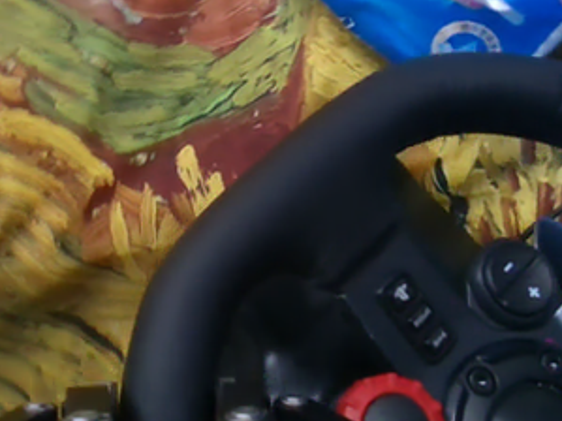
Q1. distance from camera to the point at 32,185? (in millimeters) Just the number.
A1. 533

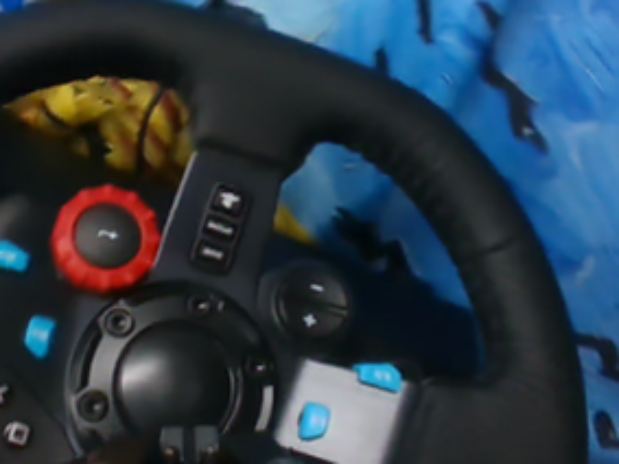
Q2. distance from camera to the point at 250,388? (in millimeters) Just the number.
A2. 345

